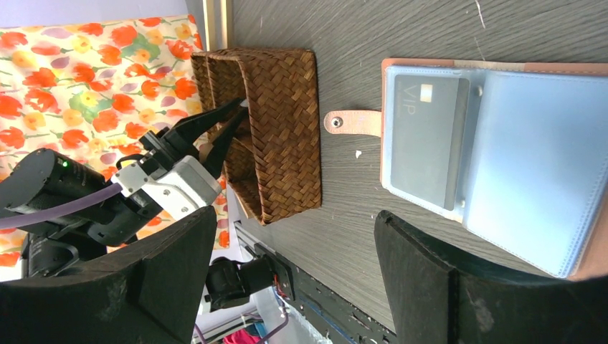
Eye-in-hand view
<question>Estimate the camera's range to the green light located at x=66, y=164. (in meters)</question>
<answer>approx. 0.26 m</answer>
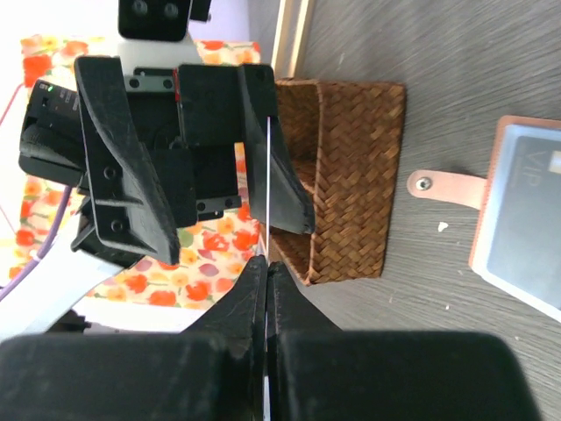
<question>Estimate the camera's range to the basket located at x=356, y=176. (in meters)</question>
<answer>approx. 0.33 m</answer>
